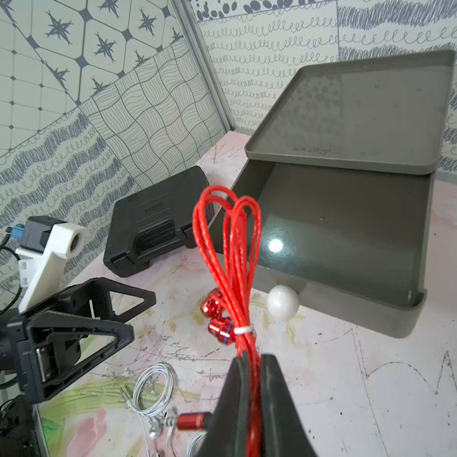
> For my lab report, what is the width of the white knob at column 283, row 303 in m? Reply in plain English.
The width of the white knob at column 283, row 303 is 0.028 m.
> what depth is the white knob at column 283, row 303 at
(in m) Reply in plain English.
The picture puts the white knob at column 283, row 303 at a depth of 0.218 m.
